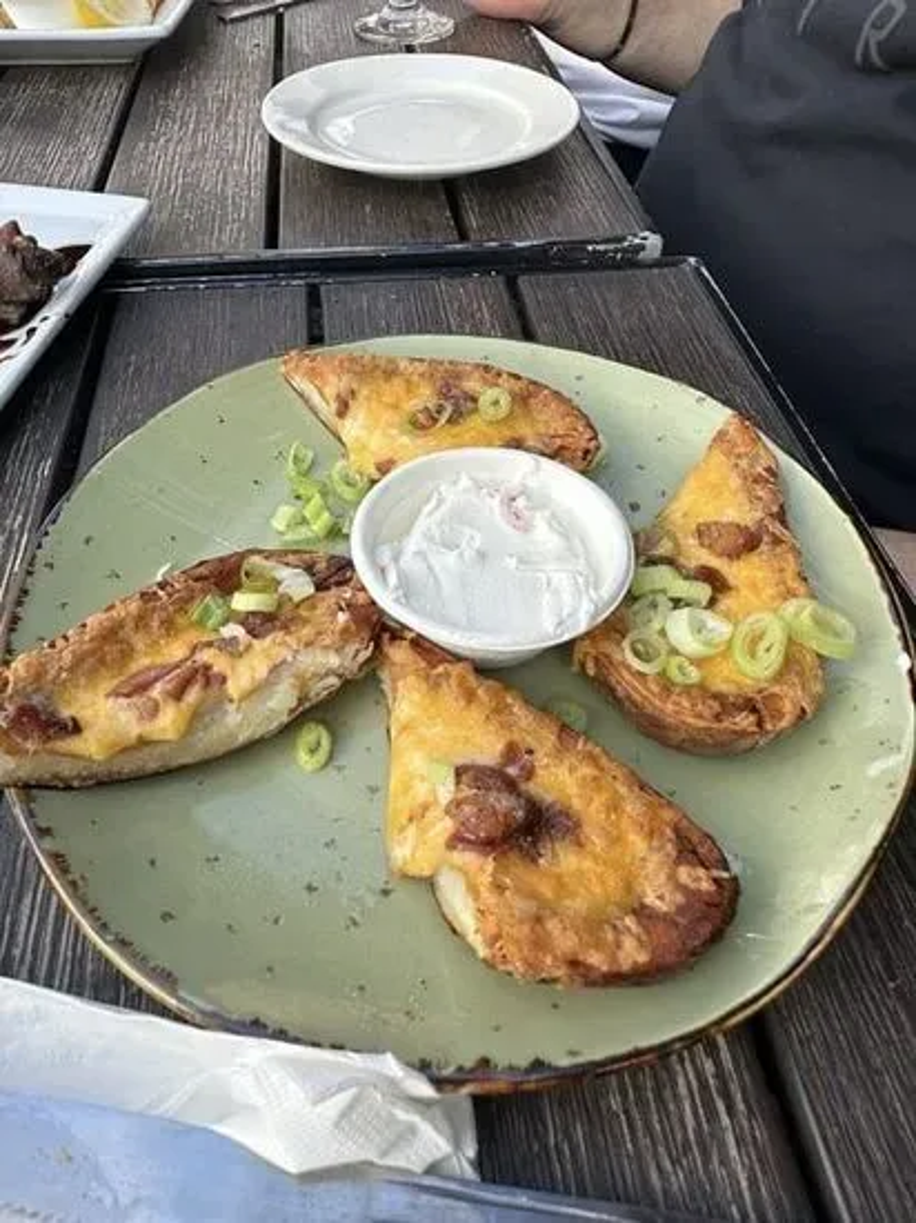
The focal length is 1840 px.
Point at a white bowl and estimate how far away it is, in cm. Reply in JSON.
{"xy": [508, 470], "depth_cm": 55.4}
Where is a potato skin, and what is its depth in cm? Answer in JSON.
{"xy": [743, 583], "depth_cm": 52.3}
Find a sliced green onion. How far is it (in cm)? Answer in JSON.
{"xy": [819, 628], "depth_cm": 50.4}
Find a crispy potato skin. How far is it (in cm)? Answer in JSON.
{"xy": [576, 872], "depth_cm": 44.8}
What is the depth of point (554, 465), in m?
0.55
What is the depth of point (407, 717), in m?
0.48
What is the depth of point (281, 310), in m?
0.68
